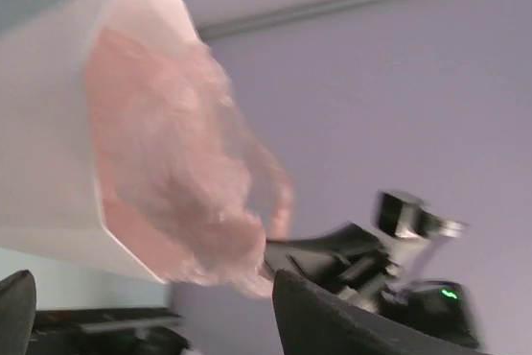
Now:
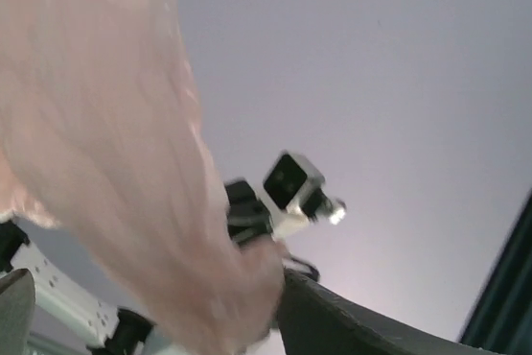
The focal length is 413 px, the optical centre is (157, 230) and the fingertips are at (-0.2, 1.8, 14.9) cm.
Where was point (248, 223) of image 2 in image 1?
[362, 251]
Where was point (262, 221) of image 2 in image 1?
[373, 247]
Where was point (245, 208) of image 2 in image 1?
[356, 241]
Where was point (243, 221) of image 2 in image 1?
[358, 250]
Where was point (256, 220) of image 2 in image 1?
[368, 247]
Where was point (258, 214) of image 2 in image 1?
[368, 242]
